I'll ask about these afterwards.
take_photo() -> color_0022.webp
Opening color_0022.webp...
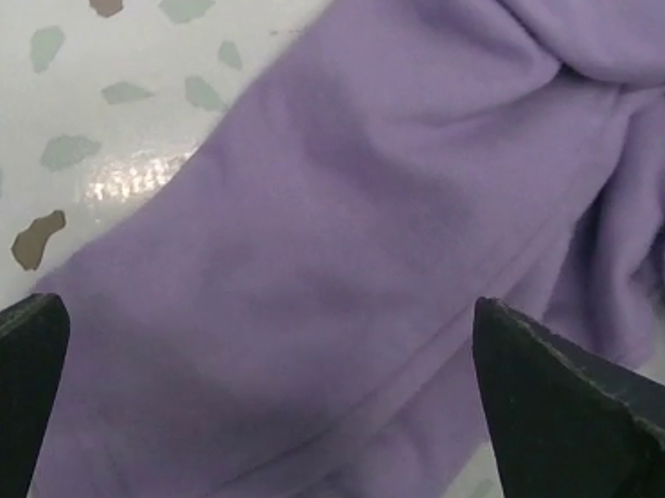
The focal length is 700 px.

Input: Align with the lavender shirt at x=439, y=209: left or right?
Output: right
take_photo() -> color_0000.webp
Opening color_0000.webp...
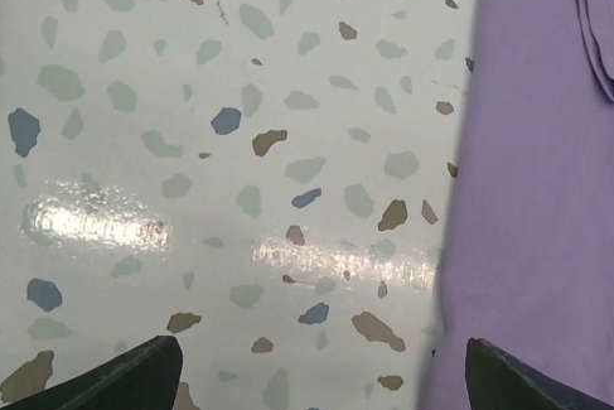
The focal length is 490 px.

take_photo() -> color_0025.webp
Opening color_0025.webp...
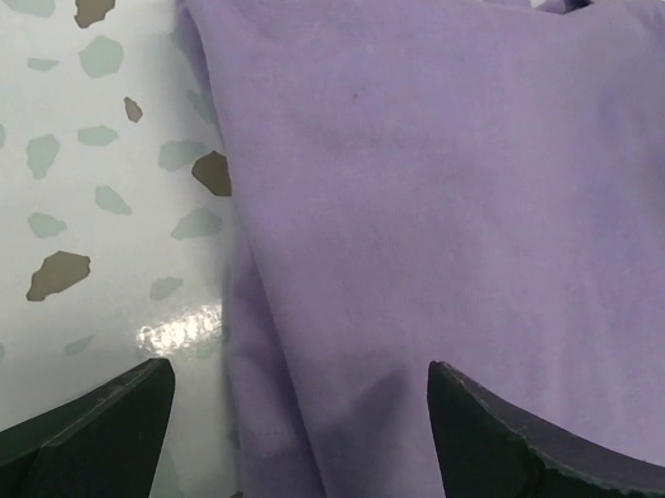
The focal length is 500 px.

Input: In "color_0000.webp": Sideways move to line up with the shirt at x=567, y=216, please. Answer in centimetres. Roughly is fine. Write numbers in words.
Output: thirteen centimetres to the right
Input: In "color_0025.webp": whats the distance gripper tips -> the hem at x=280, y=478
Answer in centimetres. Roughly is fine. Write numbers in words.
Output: three centimetres
